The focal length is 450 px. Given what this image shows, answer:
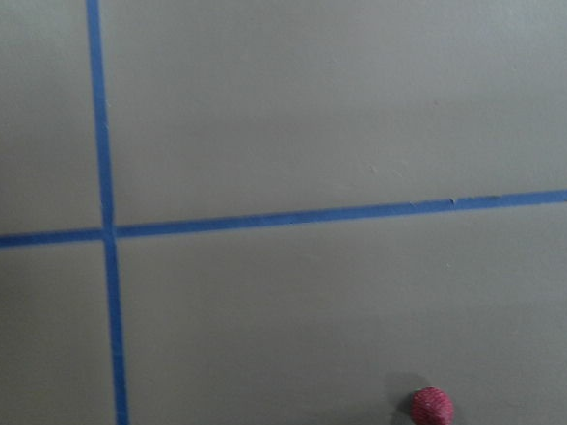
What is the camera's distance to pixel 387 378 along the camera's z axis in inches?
13.60

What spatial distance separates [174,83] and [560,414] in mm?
395

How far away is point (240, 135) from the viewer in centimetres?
34.7

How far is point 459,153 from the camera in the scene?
347mm

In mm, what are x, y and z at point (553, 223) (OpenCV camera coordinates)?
(210, 8, 346)

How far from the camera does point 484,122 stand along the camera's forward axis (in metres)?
0.347

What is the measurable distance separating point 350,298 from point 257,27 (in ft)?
0.728

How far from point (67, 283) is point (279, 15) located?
0.867 ft

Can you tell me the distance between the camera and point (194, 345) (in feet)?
1.138

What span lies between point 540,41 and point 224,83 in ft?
0.817

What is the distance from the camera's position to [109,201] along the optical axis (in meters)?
0.347

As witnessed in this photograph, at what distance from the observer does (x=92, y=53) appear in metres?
0.348

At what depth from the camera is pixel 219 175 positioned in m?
0.347

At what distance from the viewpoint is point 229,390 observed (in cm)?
34.6

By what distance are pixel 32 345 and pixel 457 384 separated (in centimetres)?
32.9

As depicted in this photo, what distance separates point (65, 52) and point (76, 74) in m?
0.020

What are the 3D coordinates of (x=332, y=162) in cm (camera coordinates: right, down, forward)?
(3.8, -3.9, 34.7)

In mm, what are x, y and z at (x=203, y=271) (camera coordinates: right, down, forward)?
(-61, 45, 347)
